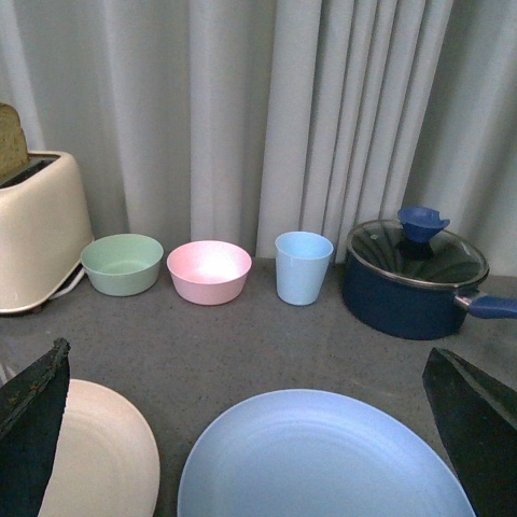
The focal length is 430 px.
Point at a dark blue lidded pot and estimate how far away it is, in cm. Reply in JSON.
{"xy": [415, 275], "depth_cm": 48.6}
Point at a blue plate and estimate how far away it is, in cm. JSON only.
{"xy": [325, 458], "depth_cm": 38.0}
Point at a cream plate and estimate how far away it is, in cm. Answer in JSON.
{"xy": [105, 458], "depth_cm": 36.9}
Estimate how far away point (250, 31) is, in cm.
53.3
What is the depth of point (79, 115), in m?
0.640
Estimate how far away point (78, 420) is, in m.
0.399
